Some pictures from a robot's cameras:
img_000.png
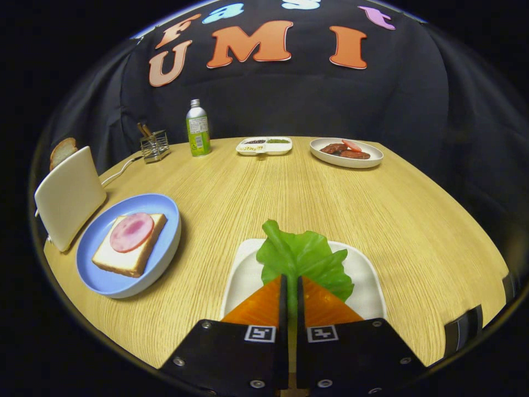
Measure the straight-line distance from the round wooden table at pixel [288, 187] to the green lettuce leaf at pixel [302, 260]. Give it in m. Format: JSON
{"estimate_m": 0.190}
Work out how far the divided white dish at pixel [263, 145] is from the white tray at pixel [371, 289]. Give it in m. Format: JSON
{"estimate_m": 0.508}
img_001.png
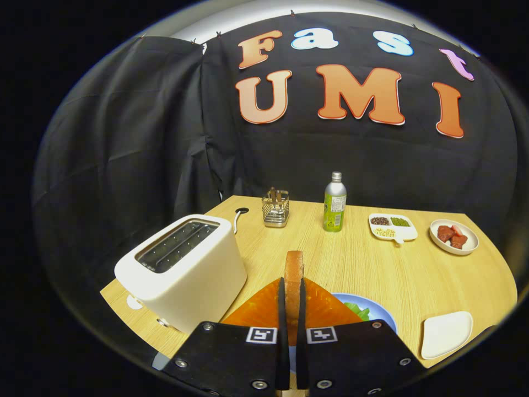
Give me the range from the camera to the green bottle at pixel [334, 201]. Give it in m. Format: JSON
{"estimate_m": 0.488}
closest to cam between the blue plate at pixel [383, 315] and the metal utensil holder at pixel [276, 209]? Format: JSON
{"estimate": "blue plate"}
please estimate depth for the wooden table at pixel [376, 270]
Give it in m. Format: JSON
{"estimate_m": 0.335}
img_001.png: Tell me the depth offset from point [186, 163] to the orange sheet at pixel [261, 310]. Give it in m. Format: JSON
{"estimate_m": -0.854}
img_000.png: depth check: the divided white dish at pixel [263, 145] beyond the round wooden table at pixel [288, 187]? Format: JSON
{"estimate": true}
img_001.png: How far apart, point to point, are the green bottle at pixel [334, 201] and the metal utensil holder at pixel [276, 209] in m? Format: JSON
{"estimate_m": 0.201}
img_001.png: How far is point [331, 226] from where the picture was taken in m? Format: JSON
{"estimate_m": 0.526}
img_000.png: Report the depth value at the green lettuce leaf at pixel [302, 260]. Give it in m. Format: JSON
{"estimate_m": 0.156}
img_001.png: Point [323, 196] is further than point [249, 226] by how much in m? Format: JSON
{"estimate_m": 0.232}
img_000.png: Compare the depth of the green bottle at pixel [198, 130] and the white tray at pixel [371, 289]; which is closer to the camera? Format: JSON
{"estimate": "white tray"}
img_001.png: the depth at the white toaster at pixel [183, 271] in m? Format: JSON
{"estimate_m": 0.188}
